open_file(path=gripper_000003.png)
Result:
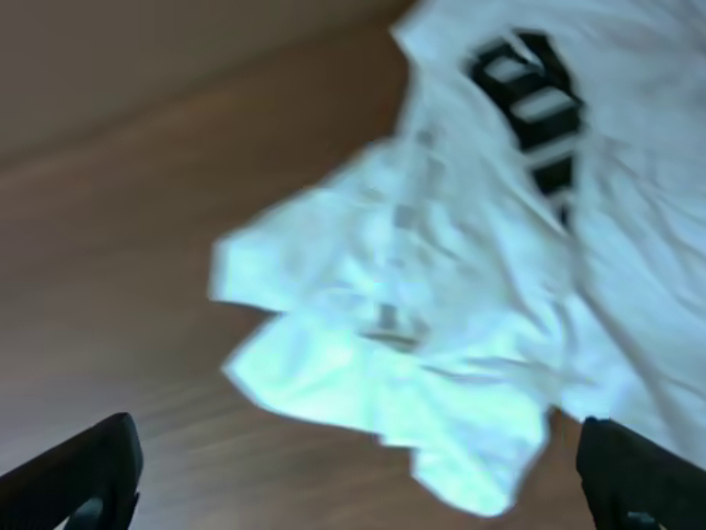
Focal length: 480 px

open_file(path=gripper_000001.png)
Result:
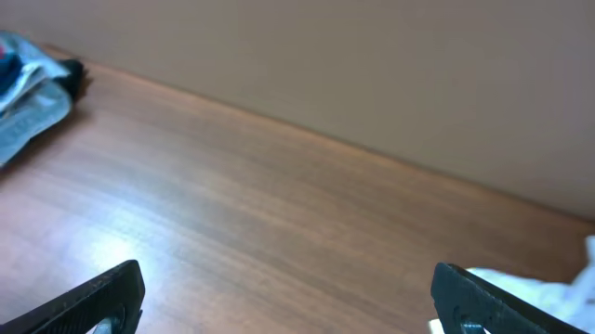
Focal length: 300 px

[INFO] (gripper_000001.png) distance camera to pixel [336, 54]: 38.2 centimeters
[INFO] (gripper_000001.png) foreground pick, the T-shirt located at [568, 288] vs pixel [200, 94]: The T-shirt located at [568, 288]
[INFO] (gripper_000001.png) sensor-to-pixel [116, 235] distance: 40.4 centimeters
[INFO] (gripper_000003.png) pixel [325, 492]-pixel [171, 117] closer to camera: Pixel [325, 492]
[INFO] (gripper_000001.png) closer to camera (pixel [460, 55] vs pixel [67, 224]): Pixel [460, 55]
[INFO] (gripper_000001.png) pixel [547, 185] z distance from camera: 40.3 centimeters
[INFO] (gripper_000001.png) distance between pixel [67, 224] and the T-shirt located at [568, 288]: 64.3 centimeters
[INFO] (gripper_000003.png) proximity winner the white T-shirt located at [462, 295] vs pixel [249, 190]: The white T-shirt located at [462, 295]
